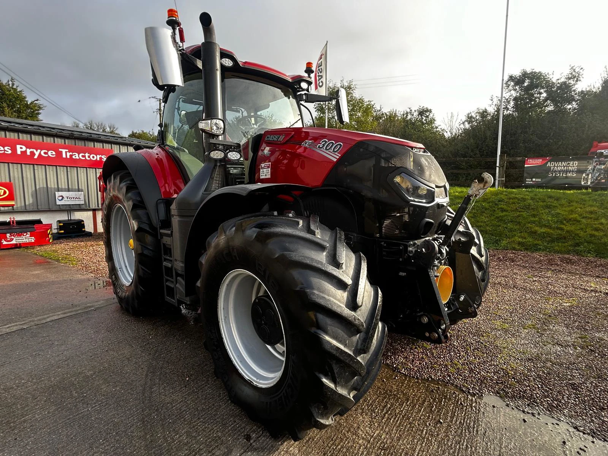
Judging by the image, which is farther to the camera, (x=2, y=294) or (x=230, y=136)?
(x=2, y=294)

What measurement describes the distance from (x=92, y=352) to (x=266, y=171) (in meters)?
1.96

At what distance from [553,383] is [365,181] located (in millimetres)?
1779

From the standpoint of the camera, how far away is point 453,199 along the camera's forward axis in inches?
378

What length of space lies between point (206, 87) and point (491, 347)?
288 cm

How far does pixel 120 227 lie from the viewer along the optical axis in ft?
12.3

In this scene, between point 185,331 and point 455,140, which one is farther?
point 455,140

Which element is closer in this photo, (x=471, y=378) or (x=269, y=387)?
(x=269, y=387)

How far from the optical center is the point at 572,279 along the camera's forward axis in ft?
15.1

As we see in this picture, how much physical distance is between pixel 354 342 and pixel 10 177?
35.1 feet

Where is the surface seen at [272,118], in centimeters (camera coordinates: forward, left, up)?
(303, 28, 98)

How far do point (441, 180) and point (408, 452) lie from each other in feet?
5.01

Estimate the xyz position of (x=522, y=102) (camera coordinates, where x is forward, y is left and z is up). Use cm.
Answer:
(2505, -1616, 925)

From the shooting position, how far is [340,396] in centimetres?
138

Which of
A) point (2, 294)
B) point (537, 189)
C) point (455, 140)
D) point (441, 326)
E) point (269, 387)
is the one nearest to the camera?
point (269, 387)

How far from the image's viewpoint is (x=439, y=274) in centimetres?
211

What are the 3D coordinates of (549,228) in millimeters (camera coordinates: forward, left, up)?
(7199, -5211, -4)

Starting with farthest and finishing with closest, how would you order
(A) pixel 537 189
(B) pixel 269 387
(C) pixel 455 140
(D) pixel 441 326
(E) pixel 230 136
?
(C) pixel 455 140
(A) pixel 537 189
(E) pixel 230 136
(D) pixel 441 326
(B) pixel 269 387

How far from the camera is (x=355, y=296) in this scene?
1438 mm

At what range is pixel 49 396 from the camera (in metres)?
2.06

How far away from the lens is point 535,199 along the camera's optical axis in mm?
8648

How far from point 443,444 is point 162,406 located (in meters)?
1.53

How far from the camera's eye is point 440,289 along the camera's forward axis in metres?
2.15
